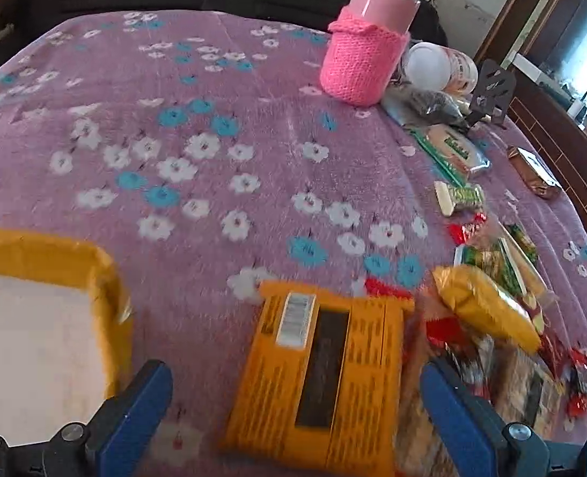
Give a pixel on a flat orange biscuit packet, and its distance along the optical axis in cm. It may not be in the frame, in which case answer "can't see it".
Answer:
328,374, 13.2 cm
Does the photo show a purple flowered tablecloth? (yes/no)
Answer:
Yes.
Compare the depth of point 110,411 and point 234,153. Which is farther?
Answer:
point 234,153
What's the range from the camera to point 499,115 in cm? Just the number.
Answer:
34.6
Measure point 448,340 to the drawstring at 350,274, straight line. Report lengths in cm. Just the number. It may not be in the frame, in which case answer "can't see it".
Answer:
can't see it
